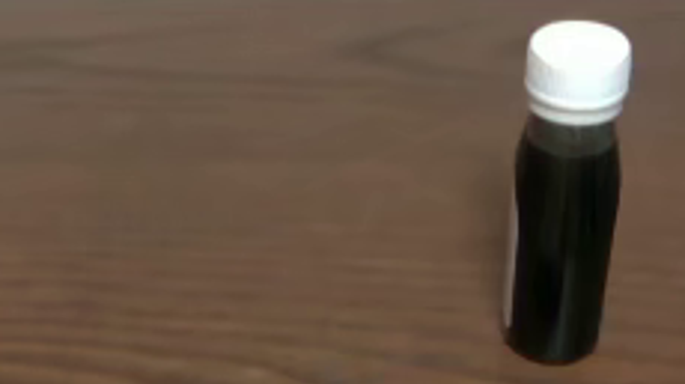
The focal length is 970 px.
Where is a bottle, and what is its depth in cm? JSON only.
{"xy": [564, 159], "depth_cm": 28.9}
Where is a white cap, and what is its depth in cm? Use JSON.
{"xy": [576, 52], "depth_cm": 27.4}
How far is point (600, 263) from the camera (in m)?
0.311
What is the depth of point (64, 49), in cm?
54.6
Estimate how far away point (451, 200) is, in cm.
40.8
